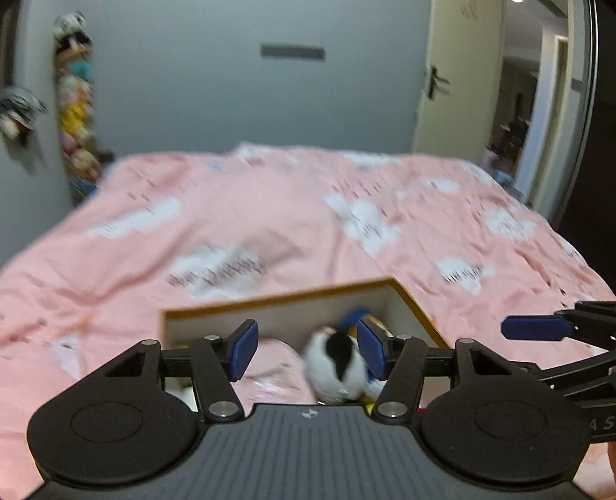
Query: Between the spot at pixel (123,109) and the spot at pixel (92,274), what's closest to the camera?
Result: spot at pixel (92,274)
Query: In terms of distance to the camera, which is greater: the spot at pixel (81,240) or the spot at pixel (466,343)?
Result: spot at pixel (81,240)
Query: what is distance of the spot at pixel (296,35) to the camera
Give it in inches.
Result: 57.4
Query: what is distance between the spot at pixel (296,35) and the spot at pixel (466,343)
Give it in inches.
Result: 79.0
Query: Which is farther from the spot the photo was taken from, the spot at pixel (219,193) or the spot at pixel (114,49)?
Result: spot at pixel (114,49)
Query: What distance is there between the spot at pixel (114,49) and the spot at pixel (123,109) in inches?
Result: 18.4
